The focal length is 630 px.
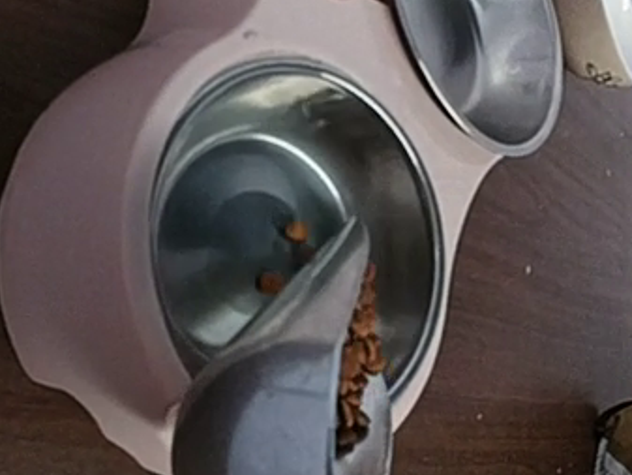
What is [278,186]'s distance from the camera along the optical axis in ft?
0.746

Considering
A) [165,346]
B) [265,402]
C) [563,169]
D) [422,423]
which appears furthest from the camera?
[563,169]

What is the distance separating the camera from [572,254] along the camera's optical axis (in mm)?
467

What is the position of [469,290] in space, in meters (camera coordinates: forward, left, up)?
(0.346, -0.086, -0.030)

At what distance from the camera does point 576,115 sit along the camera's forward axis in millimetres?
514

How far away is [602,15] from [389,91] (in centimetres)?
29.8

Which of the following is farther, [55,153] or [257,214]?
[257,214]

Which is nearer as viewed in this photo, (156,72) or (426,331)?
(156,72)

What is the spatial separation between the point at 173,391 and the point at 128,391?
0.040 feet

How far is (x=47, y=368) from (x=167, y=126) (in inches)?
2.91

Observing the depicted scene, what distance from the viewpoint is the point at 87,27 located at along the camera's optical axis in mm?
194

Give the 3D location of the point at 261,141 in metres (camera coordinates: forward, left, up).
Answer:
(0.220, 0.019, 0.034)

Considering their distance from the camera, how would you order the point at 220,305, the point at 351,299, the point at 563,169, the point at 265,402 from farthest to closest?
the point at 563,169, the point at 220,305, the point at 351,299, the point at 265,402

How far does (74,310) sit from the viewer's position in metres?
0.150

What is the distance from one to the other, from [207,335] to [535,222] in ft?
0.957

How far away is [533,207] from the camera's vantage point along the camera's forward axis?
1.379 feet

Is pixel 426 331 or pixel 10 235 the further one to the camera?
pixel 426 331

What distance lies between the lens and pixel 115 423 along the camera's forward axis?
15.7 centimetres

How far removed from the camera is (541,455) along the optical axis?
0.393 m

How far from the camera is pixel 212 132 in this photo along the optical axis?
0.661 ft

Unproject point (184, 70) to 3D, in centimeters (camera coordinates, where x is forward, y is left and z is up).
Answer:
(16.0, 3.5, 4.4)

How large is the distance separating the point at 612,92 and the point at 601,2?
220mm

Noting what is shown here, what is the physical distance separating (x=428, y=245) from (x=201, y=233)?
8.3 centimetres
